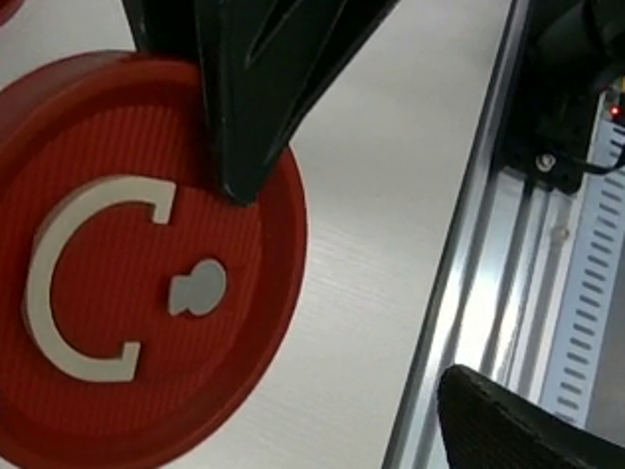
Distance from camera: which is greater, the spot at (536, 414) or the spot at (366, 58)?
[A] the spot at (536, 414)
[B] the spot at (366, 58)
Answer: [B]
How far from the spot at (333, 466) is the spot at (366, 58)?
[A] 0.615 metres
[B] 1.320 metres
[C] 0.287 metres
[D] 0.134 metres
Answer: [C]
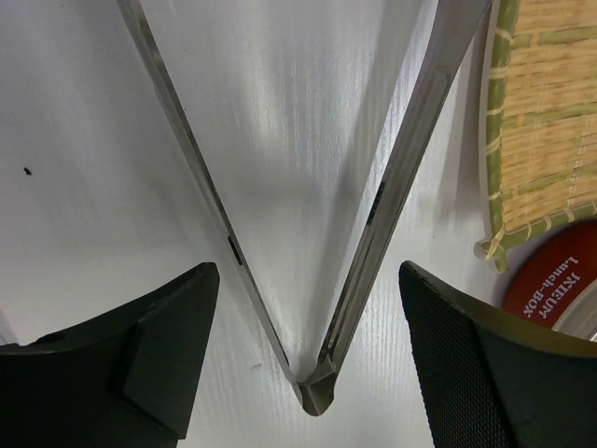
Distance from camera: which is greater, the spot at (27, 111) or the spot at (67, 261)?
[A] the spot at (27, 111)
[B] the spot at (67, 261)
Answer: [B]
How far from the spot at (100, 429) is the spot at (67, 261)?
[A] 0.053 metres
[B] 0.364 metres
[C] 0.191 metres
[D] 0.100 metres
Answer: [D]
